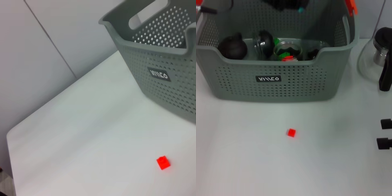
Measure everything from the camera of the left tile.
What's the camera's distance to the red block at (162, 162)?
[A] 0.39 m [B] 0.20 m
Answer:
[A] 0.39 m
